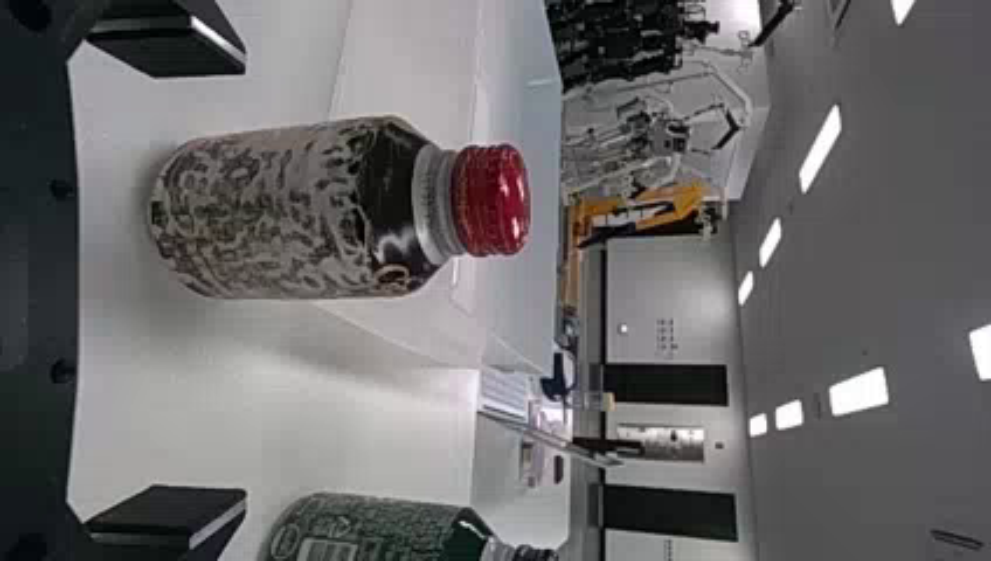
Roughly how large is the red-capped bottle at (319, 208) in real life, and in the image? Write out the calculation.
Real span ≈ 13.2 cm
Opposite edges: (150, 216), (528, 200)
Span in pixels = √((528 - 150)² + (216 - 200)²) = 378 px
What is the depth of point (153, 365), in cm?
18.2
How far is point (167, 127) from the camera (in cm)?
19.1
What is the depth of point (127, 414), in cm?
17.2
